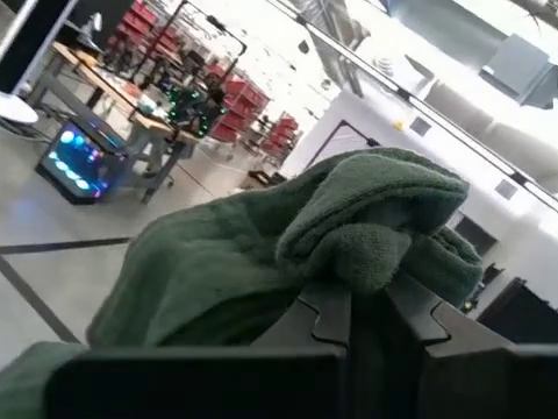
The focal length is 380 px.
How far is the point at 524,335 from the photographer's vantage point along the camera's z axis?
11.587 ft

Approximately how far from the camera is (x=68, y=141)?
286.2 centimetres

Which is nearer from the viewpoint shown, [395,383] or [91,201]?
[395,383]

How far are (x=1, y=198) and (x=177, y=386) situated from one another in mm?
2872

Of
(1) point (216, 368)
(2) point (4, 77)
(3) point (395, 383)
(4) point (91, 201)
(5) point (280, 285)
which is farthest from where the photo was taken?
(4) point (91, 201)

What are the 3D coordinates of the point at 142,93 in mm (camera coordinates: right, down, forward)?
(-1162, -994, 3327)

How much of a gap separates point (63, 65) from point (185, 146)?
1108mm

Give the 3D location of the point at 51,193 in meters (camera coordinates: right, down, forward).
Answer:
(-1.561, -0.109, 2.736)

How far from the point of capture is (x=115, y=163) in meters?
2.952

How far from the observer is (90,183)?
2.873 meters

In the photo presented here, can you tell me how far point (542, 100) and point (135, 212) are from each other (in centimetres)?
347.9

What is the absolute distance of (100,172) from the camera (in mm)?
2936

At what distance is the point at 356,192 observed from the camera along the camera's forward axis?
0.087 m

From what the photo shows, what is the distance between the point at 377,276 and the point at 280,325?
0.028 meters

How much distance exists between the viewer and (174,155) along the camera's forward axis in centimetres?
352.3

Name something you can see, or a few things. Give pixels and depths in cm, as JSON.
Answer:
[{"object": "green garment", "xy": [350, 221], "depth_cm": 8.8}]

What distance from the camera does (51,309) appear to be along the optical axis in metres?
1.931

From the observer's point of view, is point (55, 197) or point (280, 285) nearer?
point (280, 285)
